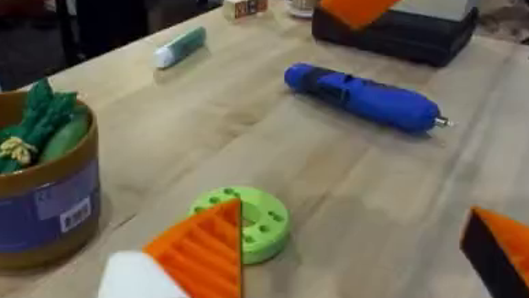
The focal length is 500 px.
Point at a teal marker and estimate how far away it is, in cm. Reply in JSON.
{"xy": [172, 53], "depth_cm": 74.0}
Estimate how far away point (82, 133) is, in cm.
38.4
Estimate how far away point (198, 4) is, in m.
2.646
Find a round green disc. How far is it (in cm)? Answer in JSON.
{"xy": [263, 211], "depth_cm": 43.4}
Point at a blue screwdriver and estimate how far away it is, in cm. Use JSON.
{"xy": [391, 105], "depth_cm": 57.6}
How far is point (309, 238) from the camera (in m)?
0.437
